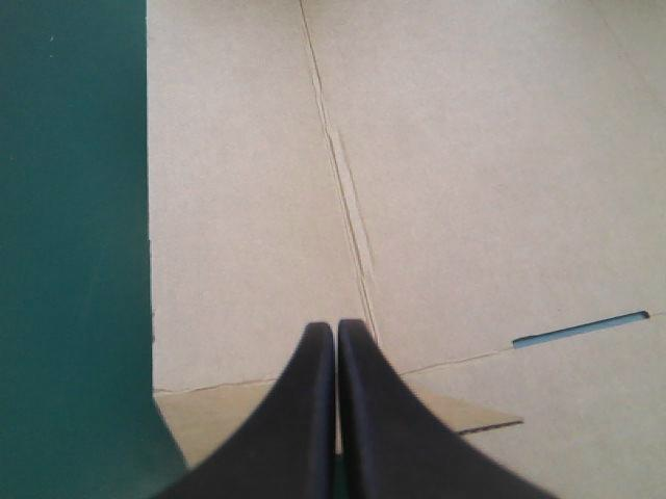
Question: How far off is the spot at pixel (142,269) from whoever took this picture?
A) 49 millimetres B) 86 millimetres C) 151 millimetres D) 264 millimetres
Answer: D

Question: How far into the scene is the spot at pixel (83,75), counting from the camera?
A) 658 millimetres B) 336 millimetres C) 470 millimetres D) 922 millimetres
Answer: B

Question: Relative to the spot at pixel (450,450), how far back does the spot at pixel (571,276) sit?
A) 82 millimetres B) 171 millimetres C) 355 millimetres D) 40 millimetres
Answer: B

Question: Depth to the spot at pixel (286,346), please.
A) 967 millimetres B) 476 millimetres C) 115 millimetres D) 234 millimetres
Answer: D

